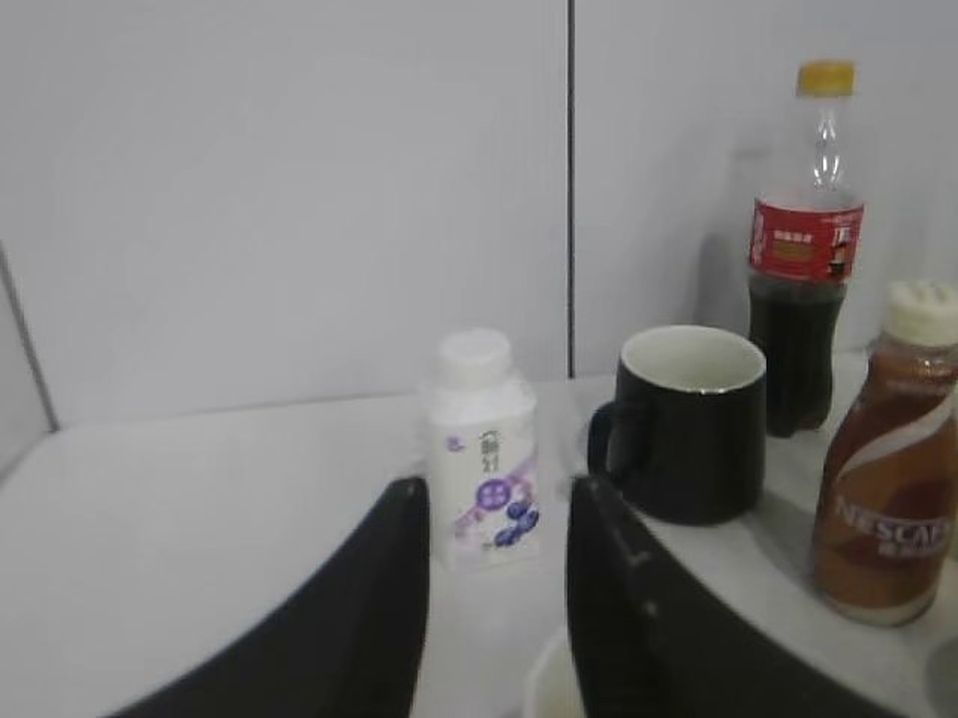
| tool tip to the cup located at x=680, y=434 along axis | 25.6 centimeters |
| the cup located at x=680, y=434 horizontal side vs hand | right |
